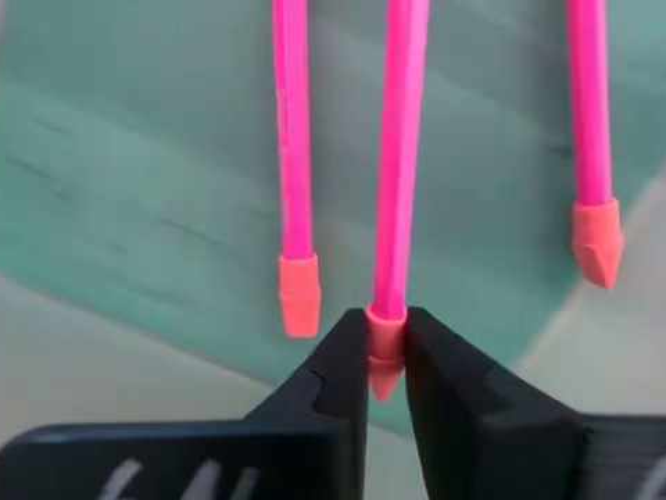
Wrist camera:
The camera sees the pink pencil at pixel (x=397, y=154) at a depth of 3.6 inches.
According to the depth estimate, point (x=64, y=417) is 6.1 inches from the camera.
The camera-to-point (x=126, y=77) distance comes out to 4.5 inches.
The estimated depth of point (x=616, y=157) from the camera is 4.6 inches.
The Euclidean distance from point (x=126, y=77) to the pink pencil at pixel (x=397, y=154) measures 2.9 inches.
